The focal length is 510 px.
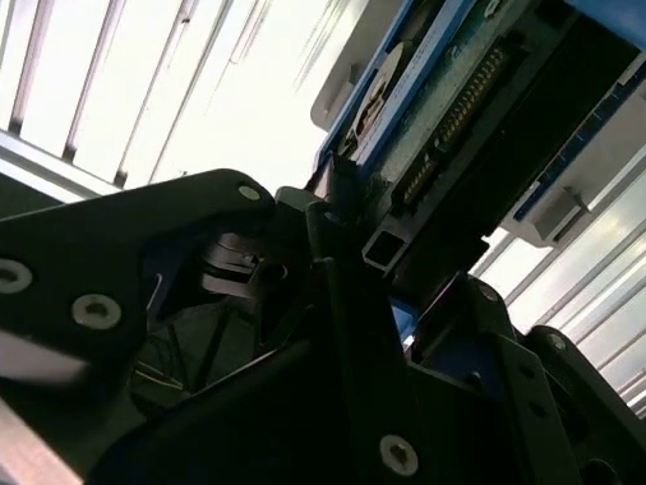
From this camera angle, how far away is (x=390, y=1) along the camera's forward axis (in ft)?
0.99

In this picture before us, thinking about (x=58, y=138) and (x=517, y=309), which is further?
(x=517, y=309)

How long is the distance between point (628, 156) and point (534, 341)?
0.28 metres

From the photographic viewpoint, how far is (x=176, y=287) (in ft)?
0.35

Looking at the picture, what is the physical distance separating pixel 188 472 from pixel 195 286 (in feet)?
0.17

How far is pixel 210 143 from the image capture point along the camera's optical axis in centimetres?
36.9

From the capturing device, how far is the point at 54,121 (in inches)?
14.60

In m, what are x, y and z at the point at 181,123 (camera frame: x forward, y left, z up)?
(0.363, 0.100, 0.085)

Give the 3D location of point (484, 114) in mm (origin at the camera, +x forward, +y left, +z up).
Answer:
(104, -34, 27)

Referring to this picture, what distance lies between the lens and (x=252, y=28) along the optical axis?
323mm

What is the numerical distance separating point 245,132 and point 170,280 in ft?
0.90

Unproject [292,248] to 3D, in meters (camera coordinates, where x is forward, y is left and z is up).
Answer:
(0.116, 0.007, -0.001)

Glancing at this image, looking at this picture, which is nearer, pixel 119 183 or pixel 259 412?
pixel 259 412

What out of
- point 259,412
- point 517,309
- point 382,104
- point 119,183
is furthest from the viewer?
point 517,309

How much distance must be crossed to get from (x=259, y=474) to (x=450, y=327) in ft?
0.23

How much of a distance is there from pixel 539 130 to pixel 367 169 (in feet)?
0.18

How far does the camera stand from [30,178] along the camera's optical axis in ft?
1.29

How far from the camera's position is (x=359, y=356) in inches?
3.17

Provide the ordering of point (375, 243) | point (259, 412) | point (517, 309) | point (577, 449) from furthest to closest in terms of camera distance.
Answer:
point (517, 309)
point (375, 243)
point (577, 449)
point (259, 412)

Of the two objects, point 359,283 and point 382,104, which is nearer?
point 359,283

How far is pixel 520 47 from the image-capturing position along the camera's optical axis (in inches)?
3.80

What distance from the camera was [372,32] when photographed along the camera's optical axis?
0.31 m

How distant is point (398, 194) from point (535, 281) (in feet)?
1.09
